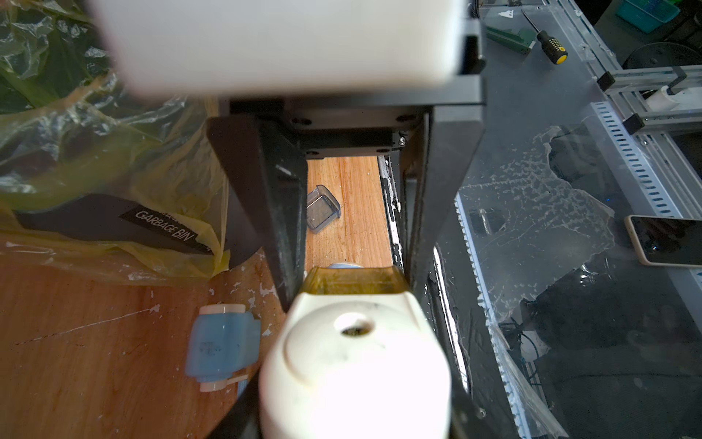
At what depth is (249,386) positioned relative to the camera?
0.204ft

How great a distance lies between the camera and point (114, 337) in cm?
33.0

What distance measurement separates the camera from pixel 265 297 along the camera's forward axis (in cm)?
35.3

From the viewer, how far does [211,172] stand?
0.20 metres

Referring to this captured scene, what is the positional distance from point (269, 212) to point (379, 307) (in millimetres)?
48

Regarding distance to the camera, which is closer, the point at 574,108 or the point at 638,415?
the point at 638,415

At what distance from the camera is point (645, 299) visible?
365 mm

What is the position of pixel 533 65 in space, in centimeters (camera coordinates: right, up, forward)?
(39.8, 30.7, 54.9)

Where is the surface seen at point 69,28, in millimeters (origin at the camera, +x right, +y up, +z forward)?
(-267, 160, 229)

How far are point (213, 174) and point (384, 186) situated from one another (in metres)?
0.28

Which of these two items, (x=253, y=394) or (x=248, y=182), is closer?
(x=253, y=394)

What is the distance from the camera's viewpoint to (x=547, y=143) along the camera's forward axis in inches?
18.43

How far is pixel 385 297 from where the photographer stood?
0.260 feet

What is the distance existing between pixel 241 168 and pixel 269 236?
0.080 feet

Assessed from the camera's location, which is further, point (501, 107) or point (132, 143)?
point (501, 107)

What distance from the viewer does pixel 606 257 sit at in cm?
38.7

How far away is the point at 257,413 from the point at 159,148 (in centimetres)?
14.6

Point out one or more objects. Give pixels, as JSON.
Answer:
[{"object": "loose grey clear tray", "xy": [323, 209]}]
